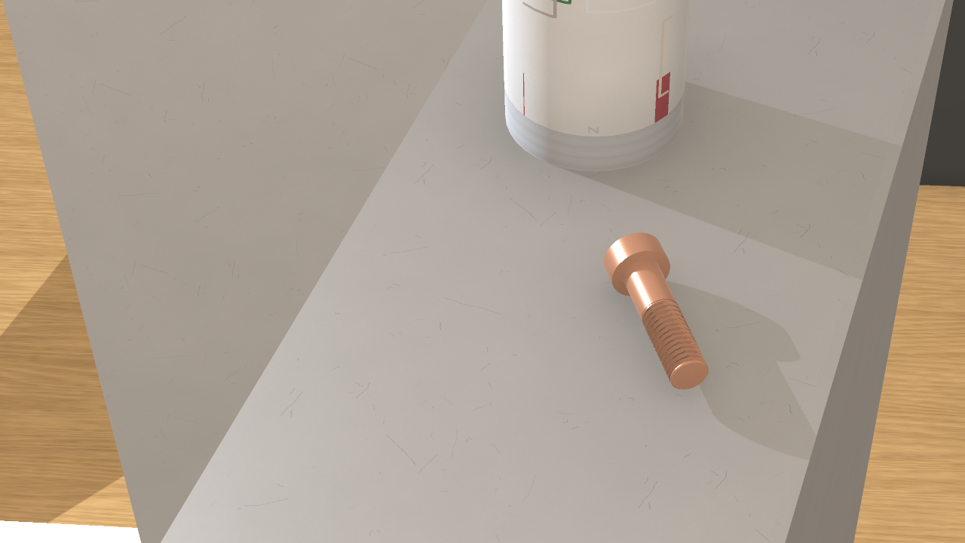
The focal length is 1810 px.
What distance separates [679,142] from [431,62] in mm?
216

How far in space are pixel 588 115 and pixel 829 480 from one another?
15.4 centimetres

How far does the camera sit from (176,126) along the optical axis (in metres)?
0.803

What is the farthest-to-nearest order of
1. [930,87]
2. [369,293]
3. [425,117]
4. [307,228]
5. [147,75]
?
[307,228] → [147,75] → [930,87] → [425,117] → [369,293]

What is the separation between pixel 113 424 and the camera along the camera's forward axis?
0.929 m

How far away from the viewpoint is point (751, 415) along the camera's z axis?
51.9 cm

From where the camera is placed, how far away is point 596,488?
50.1 cm

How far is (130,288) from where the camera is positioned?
0.866 m

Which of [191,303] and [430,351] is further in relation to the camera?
[191,303]

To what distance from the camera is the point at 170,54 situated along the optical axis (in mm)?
776

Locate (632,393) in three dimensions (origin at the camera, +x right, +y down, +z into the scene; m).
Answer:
(0.044, 0.035, 0.527)

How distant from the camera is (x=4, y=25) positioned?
9.892 ft

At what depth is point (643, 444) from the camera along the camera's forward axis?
0.512 metres

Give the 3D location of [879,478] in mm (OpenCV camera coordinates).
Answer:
(497, 259, 2263)

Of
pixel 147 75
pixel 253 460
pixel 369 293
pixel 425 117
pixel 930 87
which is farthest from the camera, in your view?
pixel 147 75

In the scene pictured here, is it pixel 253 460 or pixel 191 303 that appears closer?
pixel 253 460

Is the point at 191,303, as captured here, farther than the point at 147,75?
Yes

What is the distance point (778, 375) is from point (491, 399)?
0.084 meters

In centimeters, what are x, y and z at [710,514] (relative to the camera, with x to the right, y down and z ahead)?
(6.2, 6.6, 49.3)

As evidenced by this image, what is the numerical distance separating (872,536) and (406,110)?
1.525m

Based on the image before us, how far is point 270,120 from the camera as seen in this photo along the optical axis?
80.8cm

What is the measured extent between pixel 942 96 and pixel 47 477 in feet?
4.346

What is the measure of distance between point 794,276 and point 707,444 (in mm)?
75
